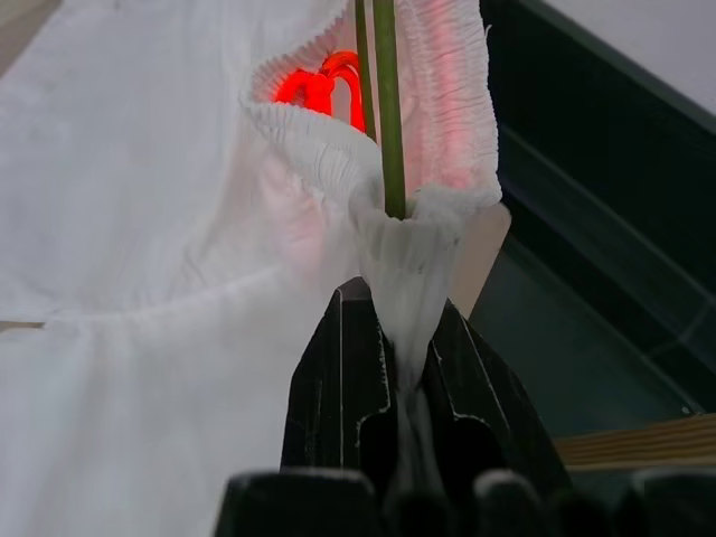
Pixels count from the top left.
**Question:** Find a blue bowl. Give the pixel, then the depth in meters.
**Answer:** Not in the image

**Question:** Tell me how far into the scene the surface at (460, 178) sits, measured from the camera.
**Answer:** 0.104 m

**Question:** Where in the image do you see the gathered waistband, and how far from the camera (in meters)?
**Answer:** (449, 101), 0.110 m

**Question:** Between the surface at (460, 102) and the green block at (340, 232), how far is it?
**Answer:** Green block not visible

